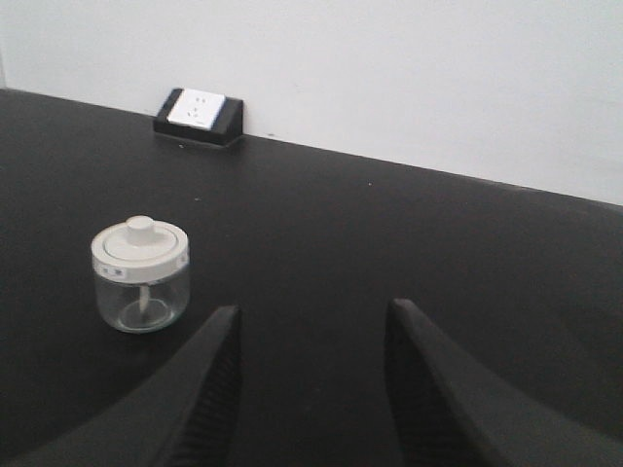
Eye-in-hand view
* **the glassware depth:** 40.9 cm
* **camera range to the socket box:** 90.7 cm
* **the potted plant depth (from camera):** potted plant not visible
